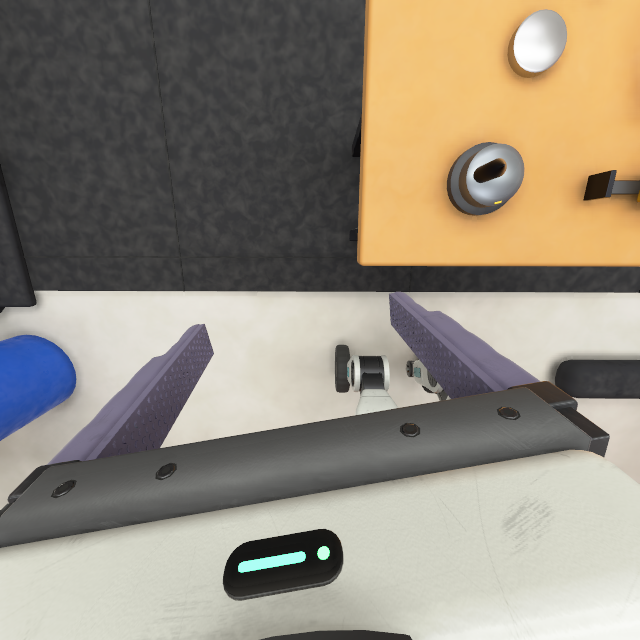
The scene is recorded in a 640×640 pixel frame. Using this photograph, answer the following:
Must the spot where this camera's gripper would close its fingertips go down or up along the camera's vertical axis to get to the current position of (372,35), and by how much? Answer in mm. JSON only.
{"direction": "up", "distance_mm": 397}

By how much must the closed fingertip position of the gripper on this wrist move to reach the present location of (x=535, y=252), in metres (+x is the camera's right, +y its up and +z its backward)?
(0.367, 0.113, -0.271)

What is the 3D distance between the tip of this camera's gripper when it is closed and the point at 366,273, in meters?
1.106

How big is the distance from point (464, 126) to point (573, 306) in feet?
4.250

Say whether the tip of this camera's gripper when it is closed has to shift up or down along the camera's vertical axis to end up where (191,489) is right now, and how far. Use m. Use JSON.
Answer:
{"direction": "down", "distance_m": 0.034}

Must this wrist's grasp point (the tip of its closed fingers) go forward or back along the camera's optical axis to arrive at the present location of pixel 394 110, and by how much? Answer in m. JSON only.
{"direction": "forward", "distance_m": 0.221}

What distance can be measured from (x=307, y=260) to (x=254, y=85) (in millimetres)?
671

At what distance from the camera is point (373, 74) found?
0.417 metres

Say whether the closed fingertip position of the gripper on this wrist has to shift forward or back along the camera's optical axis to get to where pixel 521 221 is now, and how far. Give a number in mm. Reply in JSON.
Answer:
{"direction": "forward", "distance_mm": 259}

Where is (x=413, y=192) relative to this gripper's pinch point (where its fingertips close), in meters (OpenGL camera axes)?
(0.160, 0.202, -0.250)

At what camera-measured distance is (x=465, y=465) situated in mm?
61

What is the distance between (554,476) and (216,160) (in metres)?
1.370

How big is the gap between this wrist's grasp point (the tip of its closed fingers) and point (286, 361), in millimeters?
1218

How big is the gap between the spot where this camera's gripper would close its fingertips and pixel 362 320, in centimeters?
115.3

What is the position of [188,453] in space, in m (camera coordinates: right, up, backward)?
(-0.033, -0.033, -0.073)

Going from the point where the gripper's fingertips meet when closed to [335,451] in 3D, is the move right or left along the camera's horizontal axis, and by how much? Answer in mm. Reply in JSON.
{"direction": "right", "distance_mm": 18}

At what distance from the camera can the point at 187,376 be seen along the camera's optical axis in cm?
16.4

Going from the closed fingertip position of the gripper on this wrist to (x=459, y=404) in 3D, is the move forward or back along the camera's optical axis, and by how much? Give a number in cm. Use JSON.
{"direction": "back", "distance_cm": 13.2}

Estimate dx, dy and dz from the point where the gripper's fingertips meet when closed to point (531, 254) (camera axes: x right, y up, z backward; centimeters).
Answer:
(36.1, 11.0, -27.2)

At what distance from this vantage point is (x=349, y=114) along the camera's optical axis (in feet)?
3.658
